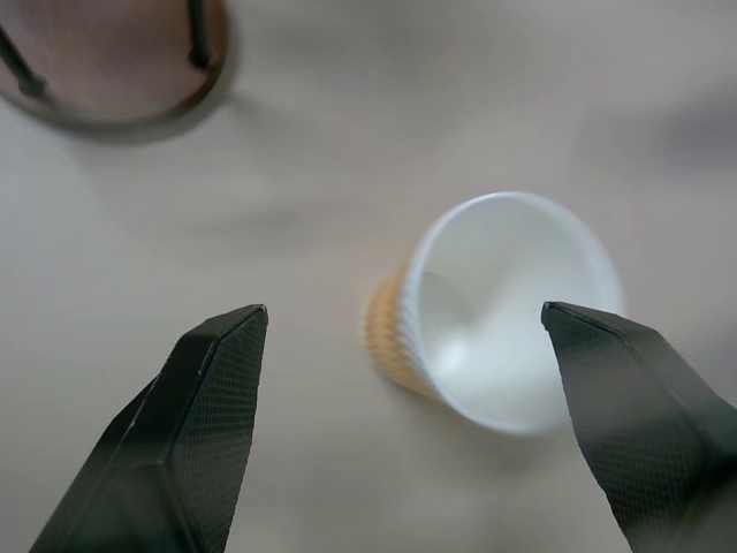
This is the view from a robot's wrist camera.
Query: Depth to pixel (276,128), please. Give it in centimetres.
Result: 22.1
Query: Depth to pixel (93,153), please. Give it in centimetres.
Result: 19.3
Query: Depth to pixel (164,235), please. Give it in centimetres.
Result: 19.6
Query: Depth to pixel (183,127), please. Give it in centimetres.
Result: 20.7
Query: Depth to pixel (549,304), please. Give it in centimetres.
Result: 10.2
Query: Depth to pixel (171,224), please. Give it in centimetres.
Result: 19.8
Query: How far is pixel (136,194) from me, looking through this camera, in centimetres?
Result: 19.6
